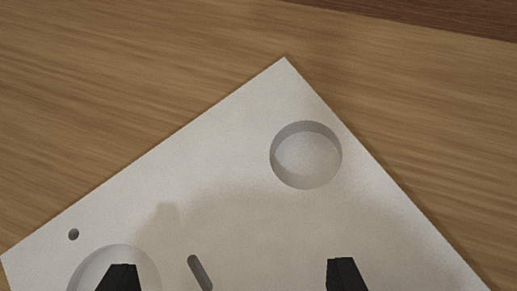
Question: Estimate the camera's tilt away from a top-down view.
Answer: about 21°

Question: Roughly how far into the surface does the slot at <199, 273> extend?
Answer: about 0.9 cm

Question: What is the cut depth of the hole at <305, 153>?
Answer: about 1.4 cm

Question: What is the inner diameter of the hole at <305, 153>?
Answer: about 3.3 cm

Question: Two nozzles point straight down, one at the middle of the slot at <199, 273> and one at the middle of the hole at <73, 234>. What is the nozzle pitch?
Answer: about 6.4 cm

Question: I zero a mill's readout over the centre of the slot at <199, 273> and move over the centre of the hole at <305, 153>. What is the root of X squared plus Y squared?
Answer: about 6.8 cm

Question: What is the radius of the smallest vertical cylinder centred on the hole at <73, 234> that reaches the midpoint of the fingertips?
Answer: about 8.5 cm

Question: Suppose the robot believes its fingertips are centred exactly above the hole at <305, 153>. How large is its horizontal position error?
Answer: about 5.6 cm

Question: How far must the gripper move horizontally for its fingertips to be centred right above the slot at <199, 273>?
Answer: about 2.1 cm

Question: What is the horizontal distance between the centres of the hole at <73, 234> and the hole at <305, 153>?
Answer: about 11.4 cm

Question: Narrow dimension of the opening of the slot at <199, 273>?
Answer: about 0.5 cm

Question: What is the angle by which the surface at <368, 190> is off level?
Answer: about 0°

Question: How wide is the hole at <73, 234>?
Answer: about 0.6 cm

